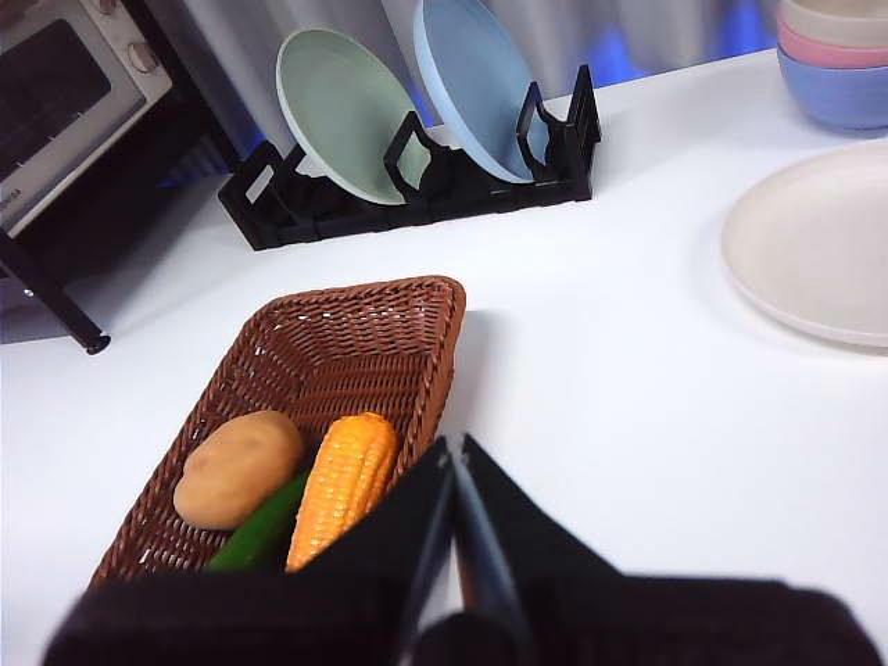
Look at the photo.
the tan potato - width = 5.5cm
est. distance the black rack at [300, 208] to the tan potato at [251, 457] = 40.2cm
distant one of the tan potato, the black rack at [300, 208] = The black rack
